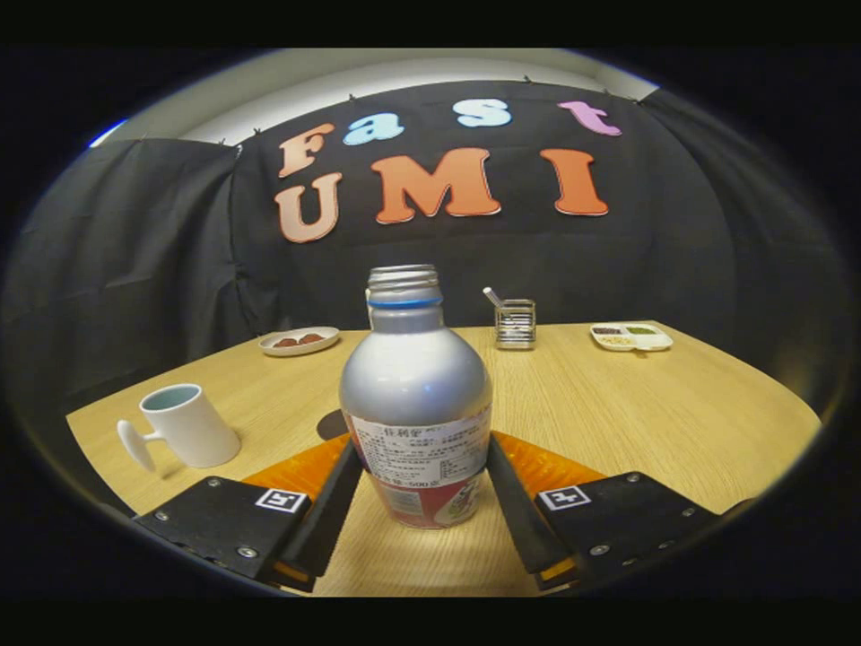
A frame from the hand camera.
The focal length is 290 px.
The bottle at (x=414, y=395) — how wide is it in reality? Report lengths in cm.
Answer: 6.1 cm.
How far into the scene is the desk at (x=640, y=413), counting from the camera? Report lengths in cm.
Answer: 24.8 cm.
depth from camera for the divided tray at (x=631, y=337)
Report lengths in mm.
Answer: 486 mm.
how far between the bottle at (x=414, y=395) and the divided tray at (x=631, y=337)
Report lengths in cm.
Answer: 58.9 cm.
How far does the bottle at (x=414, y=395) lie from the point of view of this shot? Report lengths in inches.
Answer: 4.0 in.
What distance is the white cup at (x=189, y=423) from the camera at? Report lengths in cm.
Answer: 20.7 cm.
